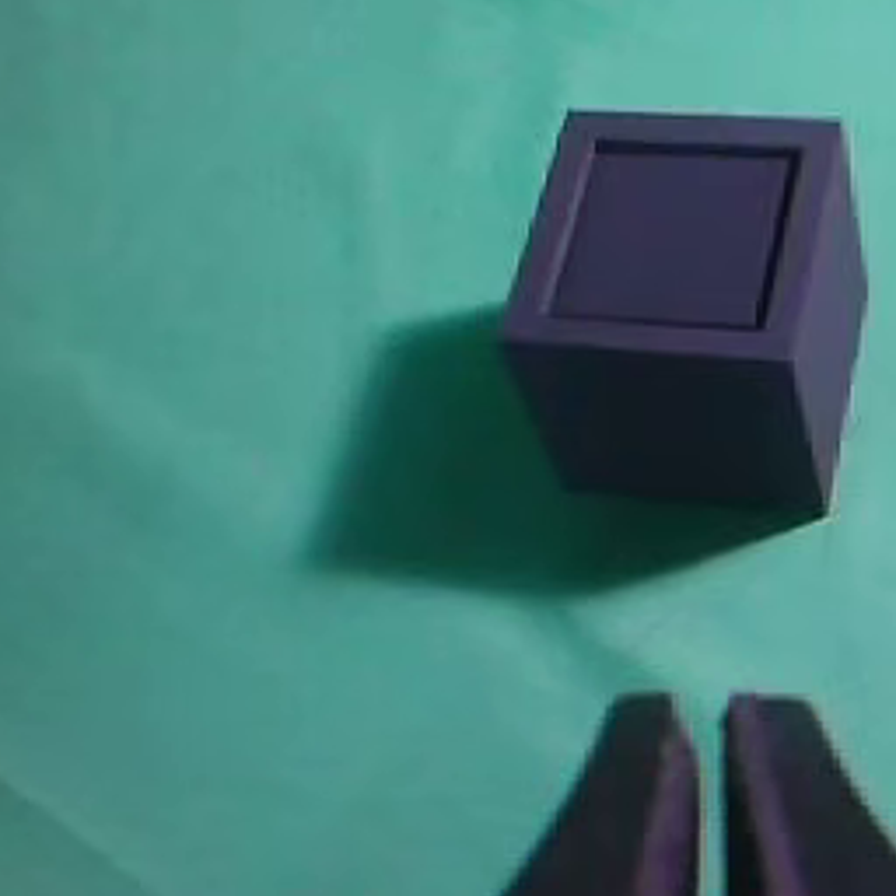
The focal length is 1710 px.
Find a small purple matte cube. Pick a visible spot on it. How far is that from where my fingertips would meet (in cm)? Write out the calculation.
Where the fingertips would meet: at (691, 682), depth ~ 12.1 cm
Small purple matte cube: at (680, 330), depth ~ 43.0 cm
Ahead = object depth - fingertip depth = 43.0 - 12.1 = 30.9 cm
Right of the fingertips ~ -0.6 cm
Down from the fingertips ~ -2.3 cm
Distance = sqrt(ahead**2 + right**2 + down**2) = sqrt(30.9**2 + (-0.6)**2 + (-2.3)**2) = 31.0 cm
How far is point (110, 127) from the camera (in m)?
0.625
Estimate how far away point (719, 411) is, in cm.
44.4
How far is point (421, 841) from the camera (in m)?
0.445
